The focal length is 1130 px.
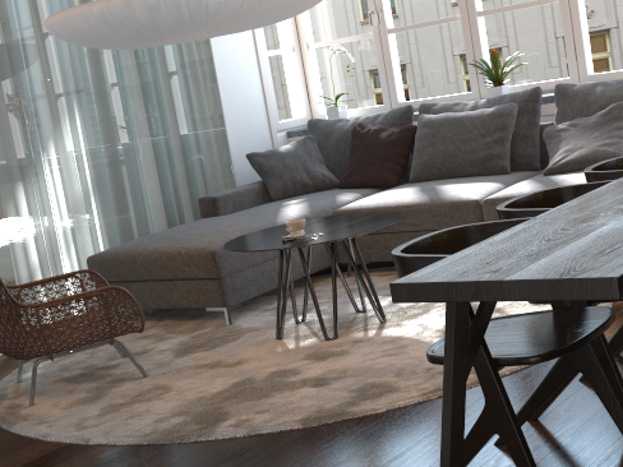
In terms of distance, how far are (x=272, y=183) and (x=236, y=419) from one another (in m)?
3.19

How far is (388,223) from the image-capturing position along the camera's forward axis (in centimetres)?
496

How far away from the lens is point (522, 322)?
3141 mm

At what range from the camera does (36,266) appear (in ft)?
20.2

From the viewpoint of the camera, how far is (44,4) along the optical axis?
6.30m

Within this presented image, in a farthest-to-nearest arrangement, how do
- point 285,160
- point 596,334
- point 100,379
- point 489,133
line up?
point 285,160, point 489,133, point 100,379, point 596,334

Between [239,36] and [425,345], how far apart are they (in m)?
3.62

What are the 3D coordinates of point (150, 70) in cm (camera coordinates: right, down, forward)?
(-99, -100, 693)

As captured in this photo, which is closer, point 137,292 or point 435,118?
point 137,292

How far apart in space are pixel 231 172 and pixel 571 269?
526 cm

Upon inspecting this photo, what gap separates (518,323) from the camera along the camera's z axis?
3137 mm

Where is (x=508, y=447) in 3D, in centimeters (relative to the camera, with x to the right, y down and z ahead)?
(49, 53, 279)

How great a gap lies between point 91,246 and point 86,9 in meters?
1.85

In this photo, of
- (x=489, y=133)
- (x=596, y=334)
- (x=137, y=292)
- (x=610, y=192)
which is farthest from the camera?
(x=489, y=133)

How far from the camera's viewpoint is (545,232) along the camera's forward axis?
2852 millimetres

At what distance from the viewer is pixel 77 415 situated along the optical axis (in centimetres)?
446

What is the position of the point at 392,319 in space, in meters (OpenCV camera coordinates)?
(0.37, 0.39, 5.17)

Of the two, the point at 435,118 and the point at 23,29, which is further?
the point at 435,118

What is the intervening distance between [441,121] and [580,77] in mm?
954

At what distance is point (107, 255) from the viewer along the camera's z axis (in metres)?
6.11

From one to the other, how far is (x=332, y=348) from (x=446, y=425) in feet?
7.26

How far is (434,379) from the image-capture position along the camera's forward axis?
412 cm

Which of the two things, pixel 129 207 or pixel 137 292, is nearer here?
pixel 137 292
